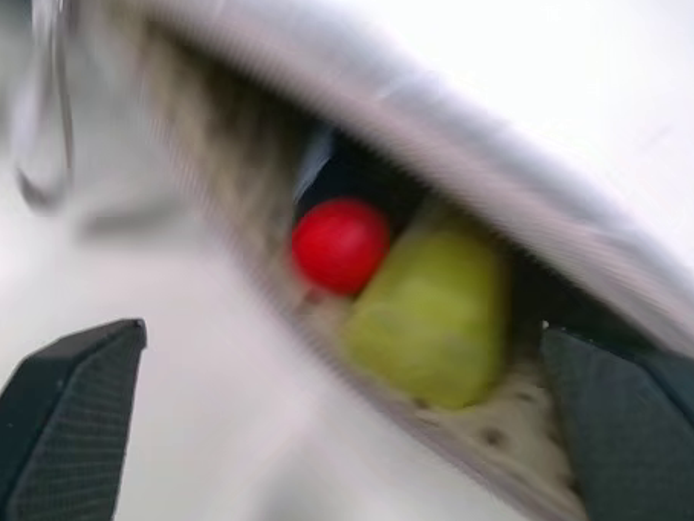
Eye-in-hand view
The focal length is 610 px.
point <488, 446> → the yellow highlighter seen at <430, 313> length - 0.9 inches
dist point <561, 240> to point <126, 422> - 2.6 inches
point <688, 390> distance from point <509, 396> - 1.5 inches
excess range of point <231, 504> relative to point <561, 240> - 2.5 inches
point <488, 446> observed depth - 4.0 inches
lens-to-yellow highlighter seen at <430, 313> distance - 4.2 inches
point <679, 349> / point <231, 504> distance - 4.1 inches
